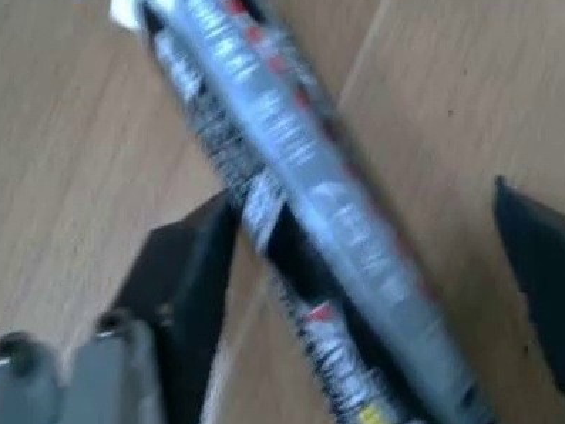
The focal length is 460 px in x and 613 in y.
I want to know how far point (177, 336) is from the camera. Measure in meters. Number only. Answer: 0.091
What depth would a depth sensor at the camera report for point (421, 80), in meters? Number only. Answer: 0.142
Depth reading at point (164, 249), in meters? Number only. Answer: 0.108
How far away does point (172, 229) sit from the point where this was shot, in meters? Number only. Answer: 0.113
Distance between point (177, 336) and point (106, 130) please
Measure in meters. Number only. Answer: 0.084
